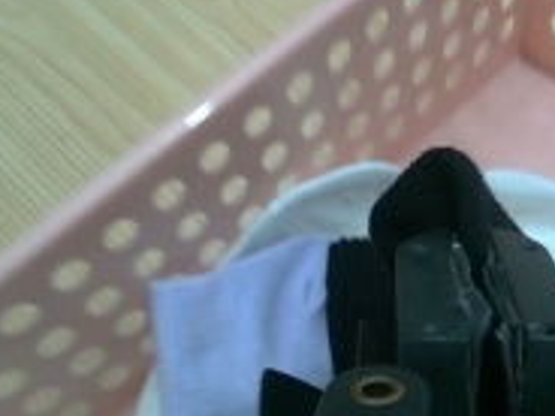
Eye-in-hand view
The distance between the lens and the pink basket at pixel (x=76, y=324) is seven inches.
The distance between the lens and point (x=161, y=67) is twelve inches.
The distance between the lens and point (x=46, y=351) is seven inches.
